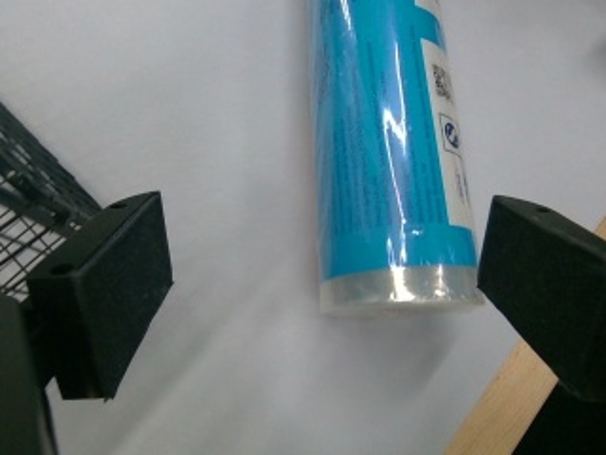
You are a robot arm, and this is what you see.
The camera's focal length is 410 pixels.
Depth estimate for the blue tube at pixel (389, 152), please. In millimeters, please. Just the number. 147
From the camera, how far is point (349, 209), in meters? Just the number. 0.148
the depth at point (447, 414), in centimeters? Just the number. 17.8
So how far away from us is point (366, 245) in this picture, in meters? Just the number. 0.142
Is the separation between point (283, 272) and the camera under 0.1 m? No.
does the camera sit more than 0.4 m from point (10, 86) No.
